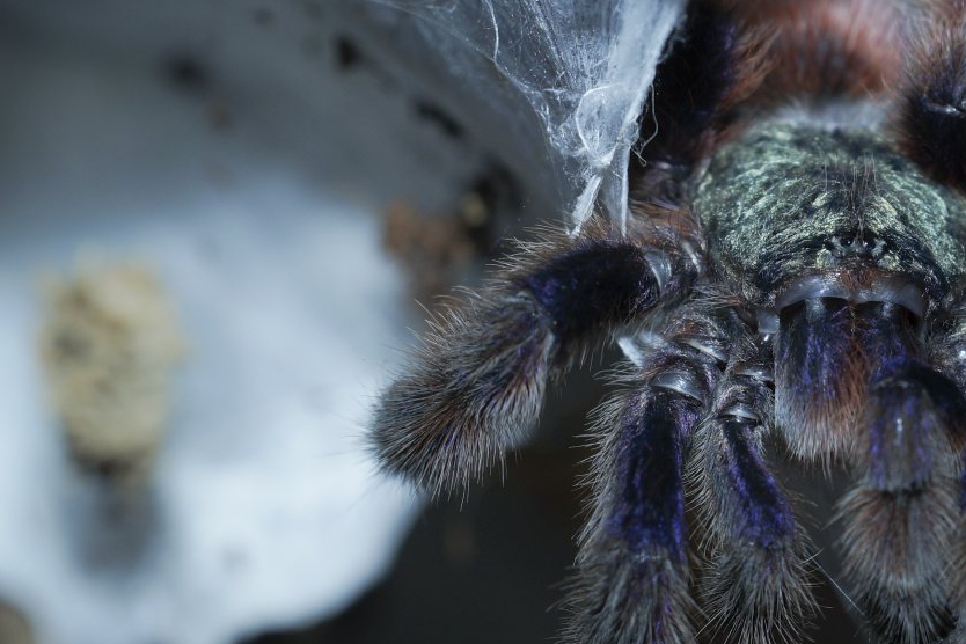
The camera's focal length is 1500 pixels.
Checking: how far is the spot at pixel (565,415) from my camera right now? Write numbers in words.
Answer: Nine centimetres
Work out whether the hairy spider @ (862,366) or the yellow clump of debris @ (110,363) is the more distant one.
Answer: The yellow clump of debris
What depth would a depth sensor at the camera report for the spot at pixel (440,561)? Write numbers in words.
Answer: Nine centimetres
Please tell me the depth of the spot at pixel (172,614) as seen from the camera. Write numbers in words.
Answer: Ten centimetres
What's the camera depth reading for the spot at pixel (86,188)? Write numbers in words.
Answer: Eleven centimetres
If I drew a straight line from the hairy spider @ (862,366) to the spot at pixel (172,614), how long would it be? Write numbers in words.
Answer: Six centimetres
